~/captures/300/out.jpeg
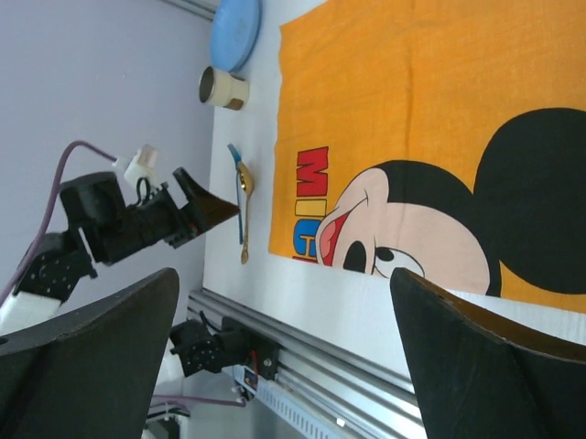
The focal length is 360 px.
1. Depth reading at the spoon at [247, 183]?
Approx. 709 mm
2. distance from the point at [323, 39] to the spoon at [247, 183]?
Approx. 292 mm
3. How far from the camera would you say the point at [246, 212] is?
Approx. 728 mm
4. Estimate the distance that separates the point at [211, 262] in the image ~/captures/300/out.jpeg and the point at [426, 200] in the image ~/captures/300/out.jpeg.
Approx. 576 mm
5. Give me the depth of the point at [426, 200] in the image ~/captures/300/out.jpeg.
Approx. 408 mm
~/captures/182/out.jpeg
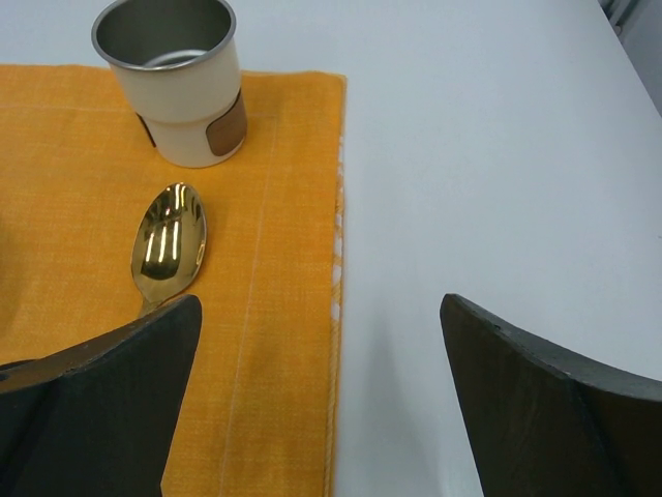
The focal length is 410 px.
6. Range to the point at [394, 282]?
Approx. 236 mm
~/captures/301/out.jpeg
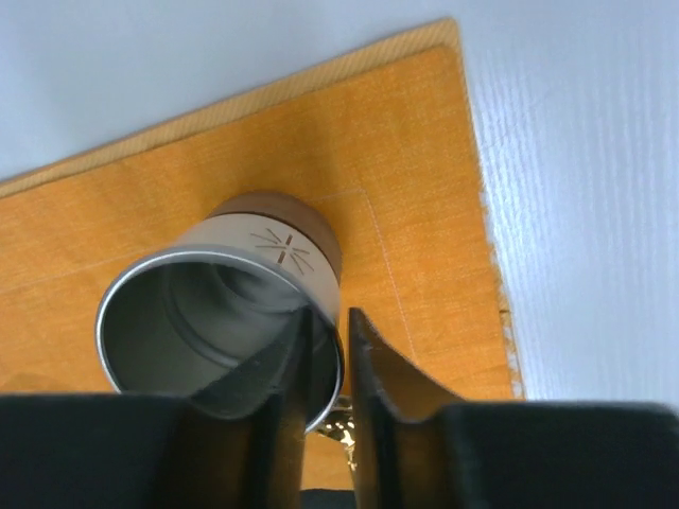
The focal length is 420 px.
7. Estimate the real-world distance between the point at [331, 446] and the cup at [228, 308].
Approx. 123 mm
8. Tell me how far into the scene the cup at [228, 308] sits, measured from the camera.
Approx. 194 mm
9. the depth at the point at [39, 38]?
Approx. 167 mm
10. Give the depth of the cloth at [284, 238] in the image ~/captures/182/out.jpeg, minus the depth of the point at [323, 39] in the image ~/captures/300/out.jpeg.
-314 mm
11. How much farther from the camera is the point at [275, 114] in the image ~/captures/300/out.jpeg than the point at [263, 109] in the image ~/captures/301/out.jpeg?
491 mm
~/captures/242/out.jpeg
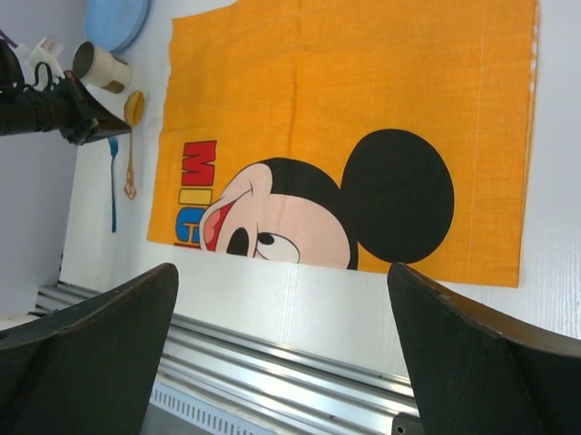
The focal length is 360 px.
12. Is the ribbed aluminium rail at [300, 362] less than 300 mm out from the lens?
No
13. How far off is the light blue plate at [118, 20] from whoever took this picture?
Approx. 755 mm
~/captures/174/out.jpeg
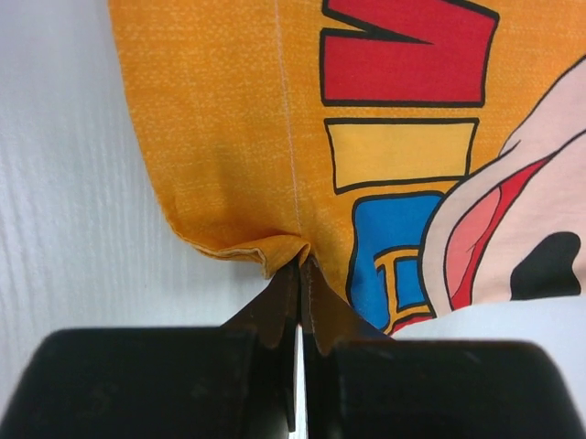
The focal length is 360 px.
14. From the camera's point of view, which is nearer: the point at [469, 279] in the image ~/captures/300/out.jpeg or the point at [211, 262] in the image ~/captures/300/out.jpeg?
The point at [469, 279] in the image ~/captures/300/out.jpeg
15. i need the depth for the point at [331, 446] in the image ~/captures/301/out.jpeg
Approx. 257 mm
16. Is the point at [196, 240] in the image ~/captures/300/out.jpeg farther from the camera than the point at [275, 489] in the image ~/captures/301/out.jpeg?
Yes
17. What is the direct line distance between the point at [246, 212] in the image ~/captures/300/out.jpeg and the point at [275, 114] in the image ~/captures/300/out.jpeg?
Approx. 200 mm
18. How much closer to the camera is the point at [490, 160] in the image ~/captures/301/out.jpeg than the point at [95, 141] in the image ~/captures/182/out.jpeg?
111 mm
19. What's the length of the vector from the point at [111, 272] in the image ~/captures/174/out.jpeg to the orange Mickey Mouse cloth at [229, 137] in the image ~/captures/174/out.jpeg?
Approx. 62 mm
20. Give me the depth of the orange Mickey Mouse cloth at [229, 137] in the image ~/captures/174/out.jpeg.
Approx. 117 mm
